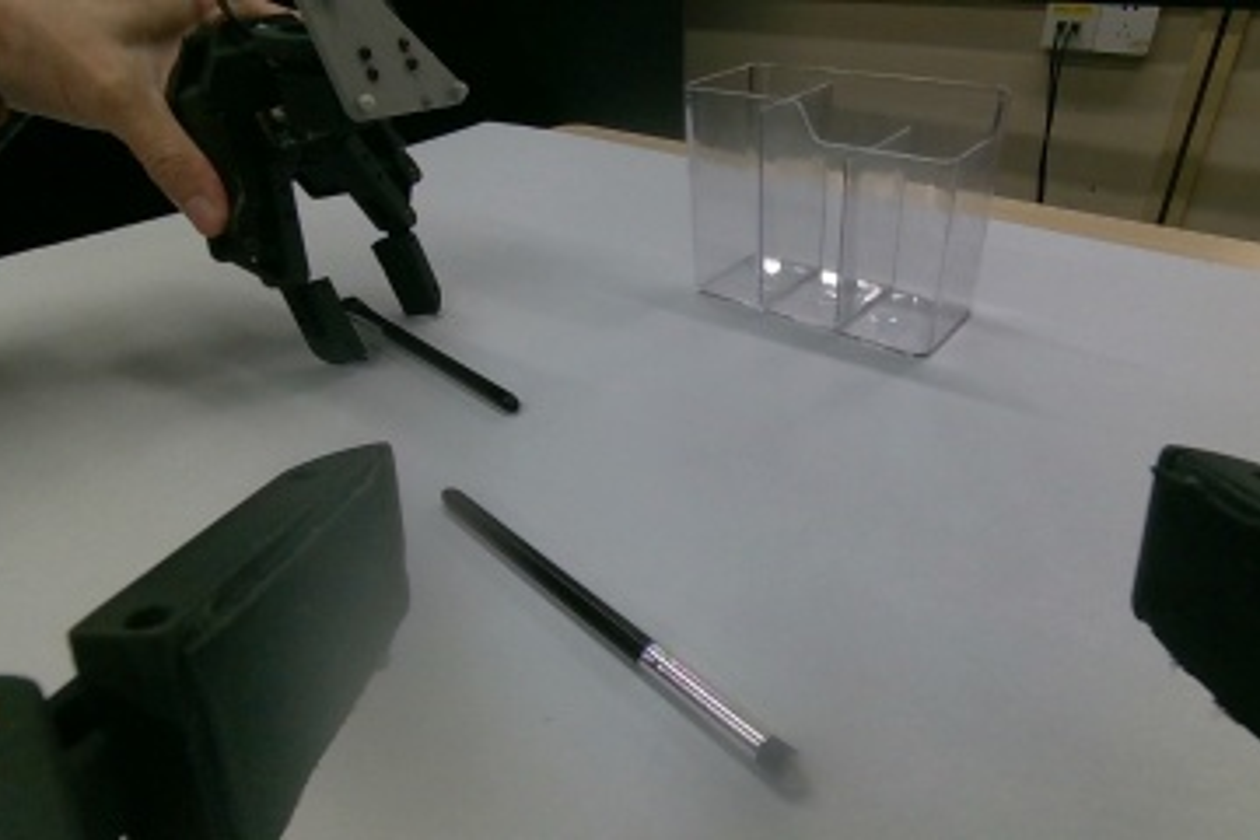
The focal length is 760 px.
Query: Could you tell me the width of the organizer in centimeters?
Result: 13.3 cm
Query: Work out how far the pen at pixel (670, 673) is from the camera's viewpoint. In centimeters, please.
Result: 19.8 cm
